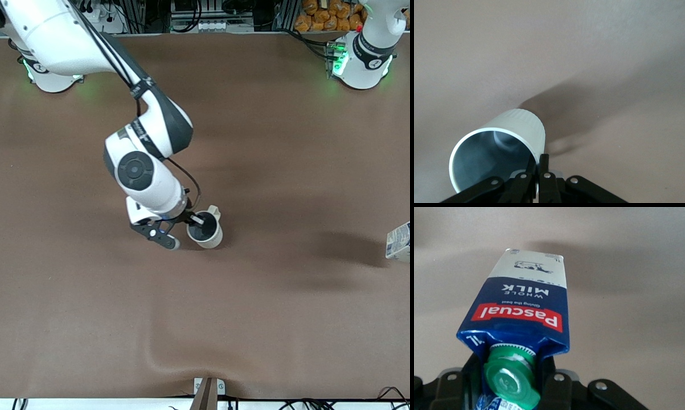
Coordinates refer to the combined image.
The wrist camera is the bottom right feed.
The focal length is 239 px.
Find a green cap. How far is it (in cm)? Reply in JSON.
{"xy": [511, 377], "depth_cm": 12.9}
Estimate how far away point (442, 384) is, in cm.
11.0
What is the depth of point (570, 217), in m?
0.383
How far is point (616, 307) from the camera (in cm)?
42.4
